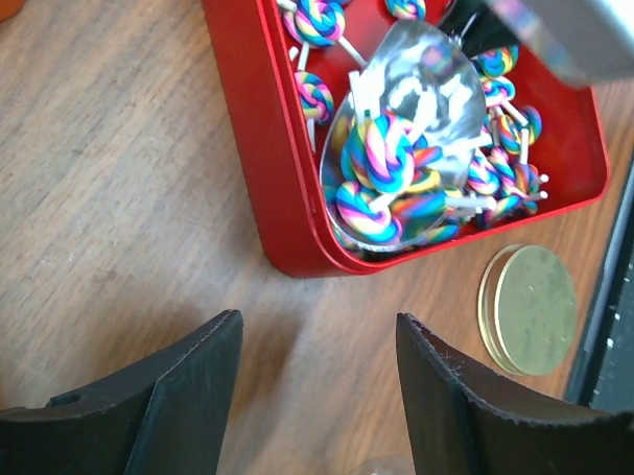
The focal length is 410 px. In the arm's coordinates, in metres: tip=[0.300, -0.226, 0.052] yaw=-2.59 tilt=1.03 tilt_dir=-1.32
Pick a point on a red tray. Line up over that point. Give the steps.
Red tray: at (252, 42)
Where the gripper would land: (280, 316)
Error right in the image ≈ -0.028 m
Error up in the image ≈ 0.100 m
Image right, in the arm's axes = (cos(yaw), sin(yaw)) = (cos(-2.59), sin(-2.59)) = (-0.852, -0.524)
Image up, in the arm's axes = (-sin(yaw), cos(yaw)) = (0.524, -0.852)
Move = error right * image right + error up * image up = -0.028 * (-0.852, -0.524) + 0.100 * (0.524, -0.852) = (0.076, -0.071) m
Goal = tip + move = (0.300, -0.226) + (0.076, -0.071) = (0.376, -0.297) m
Length of the move = sqrt(0.076^2 + (-0.071)^2) = 0.104 m
Already lined up (within 0.02 m)? 0.104 >= 0.02, so no
